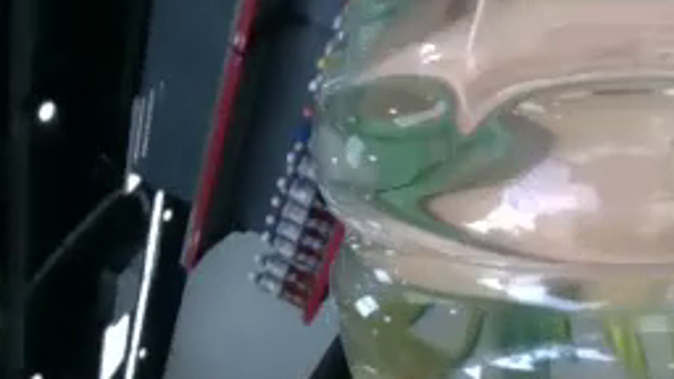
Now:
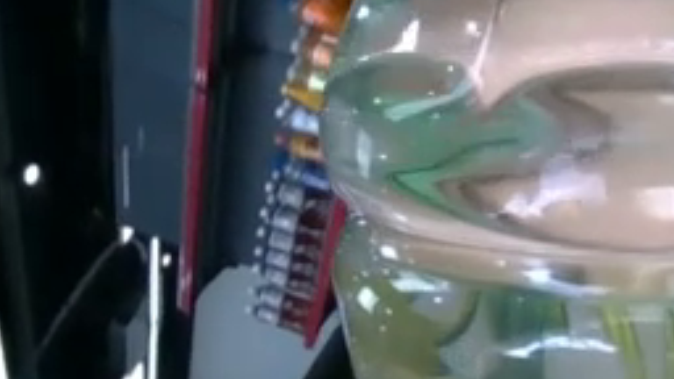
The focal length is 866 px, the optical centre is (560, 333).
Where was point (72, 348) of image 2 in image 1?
[61, 290]
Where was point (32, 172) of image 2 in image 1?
[48, 109]
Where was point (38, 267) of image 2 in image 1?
[39, 205]
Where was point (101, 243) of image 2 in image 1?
[104, 189]
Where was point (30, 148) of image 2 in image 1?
[48, 87]
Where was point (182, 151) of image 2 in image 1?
[209, 110]
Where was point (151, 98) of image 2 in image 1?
[186, 53]
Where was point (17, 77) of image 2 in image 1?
[46, 13]
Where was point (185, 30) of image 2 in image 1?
out of view
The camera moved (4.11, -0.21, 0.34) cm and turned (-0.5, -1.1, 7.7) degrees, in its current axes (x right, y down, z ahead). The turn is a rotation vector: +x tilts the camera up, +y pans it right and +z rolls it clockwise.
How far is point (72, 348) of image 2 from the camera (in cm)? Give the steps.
Match in image 1: (61, 290)
Lens distortion: small
Corrected for the turn = (61, 290) rotated by (0.5, 1.1, -7.7) degrees = (81, 348)
Shift in x = 81 - 72 = 9 px, too small to triangulate
Depth: about 351.1 cm
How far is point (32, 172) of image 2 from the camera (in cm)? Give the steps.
Match in image 1: (48, 109)
Lens distortion: small
Corrected for the turn = (48, 109) rotated by (0.5, 1.1, -7.7) degrees = (44, 172)
Shift in x = 44 - 32 = 12 px
Pixels from centre = 44 - 560 = -516 px
Depth = (focal length * move right - pixels from centre * move ahead) / shift = (866 * 4.11 - (-516) * 0.34) / 12 = (3559.26 - (-175.44)) / 12 = 3734.7 / 12 = 311.2 cm
